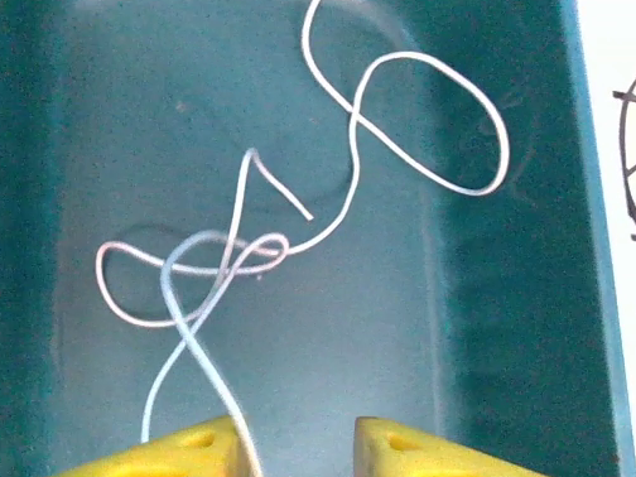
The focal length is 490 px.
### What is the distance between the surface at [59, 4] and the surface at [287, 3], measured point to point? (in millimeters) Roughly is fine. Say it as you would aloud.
seventy-eight millimetres

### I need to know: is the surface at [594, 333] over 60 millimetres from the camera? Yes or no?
yes

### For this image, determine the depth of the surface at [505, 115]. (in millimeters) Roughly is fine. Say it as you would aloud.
one hundred fifty-nine millimetres

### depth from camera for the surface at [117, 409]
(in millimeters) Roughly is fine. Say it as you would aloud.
one hundred forty-seven millimetres

